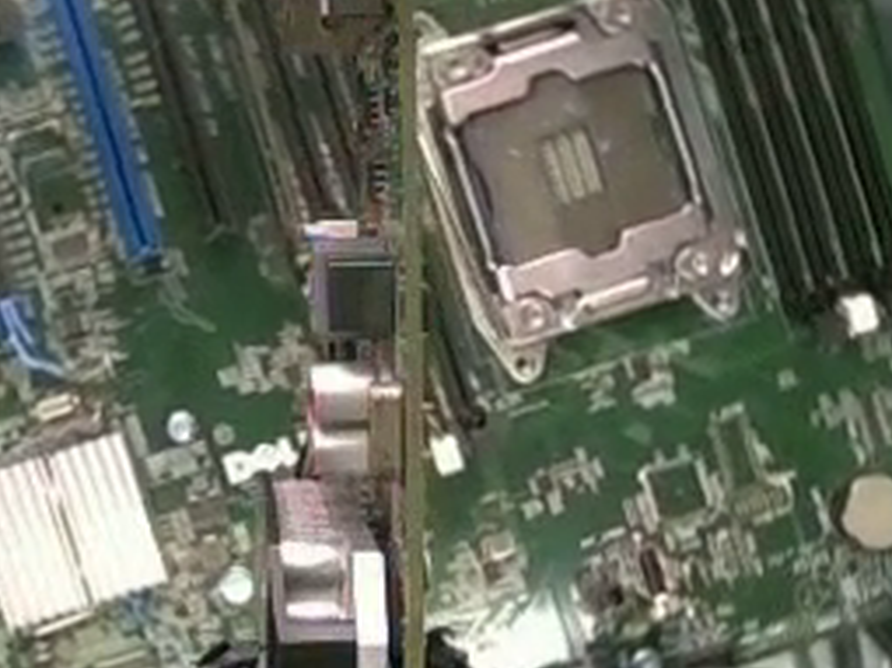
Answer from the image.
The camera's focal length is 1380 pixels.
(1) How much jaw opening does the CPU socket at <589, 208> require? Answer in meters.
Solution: approx. 0.078 m
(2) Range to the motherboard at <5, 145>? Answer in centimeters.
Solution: approx. 38.1 cm
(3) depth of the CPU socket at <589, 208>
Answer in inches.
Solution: approx. 14.8 in
